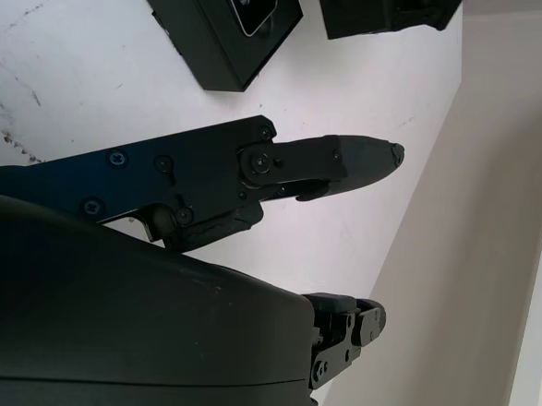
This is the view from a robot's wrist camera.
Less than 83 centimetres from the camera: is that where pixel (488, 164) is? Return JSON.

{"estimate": false}

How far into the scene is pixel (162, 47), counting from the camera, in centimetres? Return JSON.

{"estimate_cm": 23.1}

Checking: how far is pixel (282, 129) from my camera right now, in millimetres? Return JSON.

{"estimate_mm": 358}

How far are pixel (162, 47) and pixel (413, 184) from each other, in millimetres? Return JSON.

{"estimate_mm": 732}

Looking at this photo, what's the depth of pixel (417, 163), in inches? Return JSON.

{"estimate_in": 32.6}

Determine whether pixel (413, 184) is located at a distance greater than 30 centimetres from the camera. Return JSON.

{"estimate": true}

